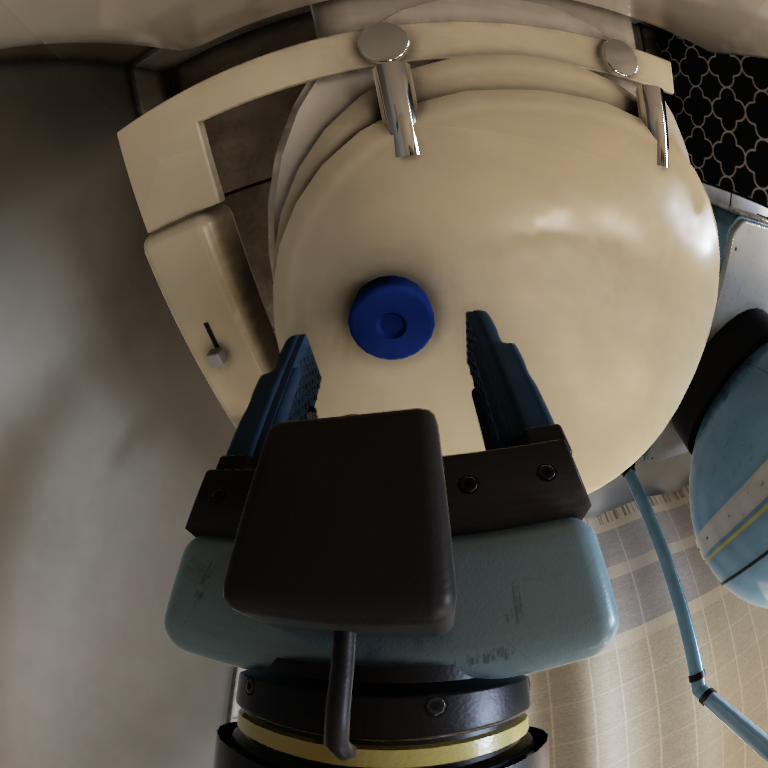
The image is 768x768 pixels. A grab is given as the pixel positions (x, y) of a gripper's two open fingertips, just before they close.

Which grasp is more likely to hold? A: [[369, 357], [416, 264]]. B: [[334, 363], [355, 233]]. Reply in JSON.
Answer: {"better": "A", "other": "slips"}

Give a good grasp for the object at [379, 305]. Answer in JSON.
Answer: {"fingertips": [[330, 313], [452, 315]]}

